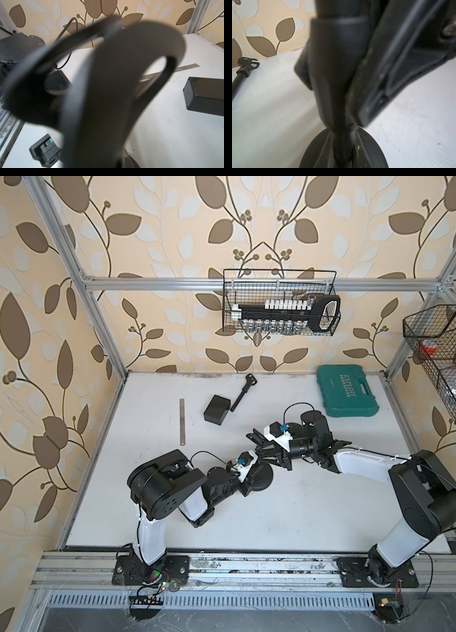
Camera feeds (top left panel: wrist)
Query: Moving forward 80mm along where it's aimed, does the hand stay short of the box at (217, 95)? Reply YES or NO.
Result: YES
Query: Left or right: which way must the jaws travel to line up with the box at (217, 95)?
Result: Right
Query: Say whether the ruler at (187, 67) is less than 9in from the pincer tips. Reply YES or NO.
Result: NO
